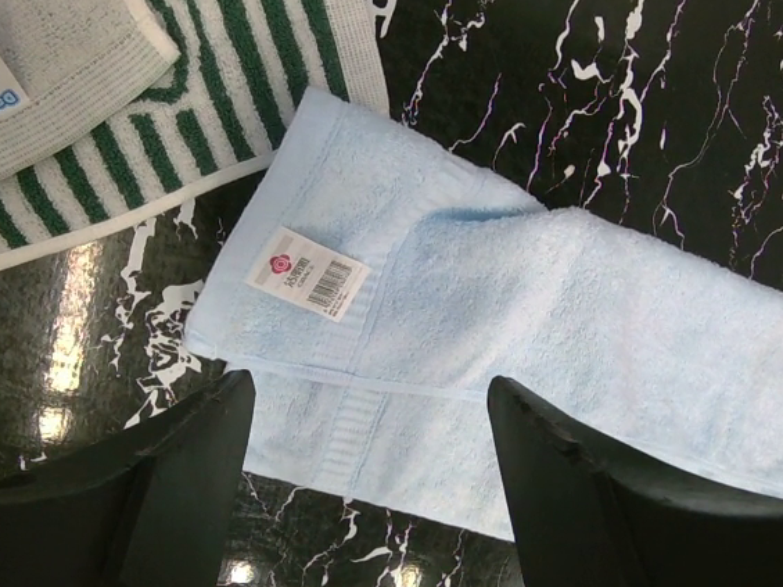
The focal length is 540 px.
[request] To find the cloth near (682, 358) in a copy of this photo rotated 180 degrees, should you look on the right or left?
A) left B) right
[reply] A
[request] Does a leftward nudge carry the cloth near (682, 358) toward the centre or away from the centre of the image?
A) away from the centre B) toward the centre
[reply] B
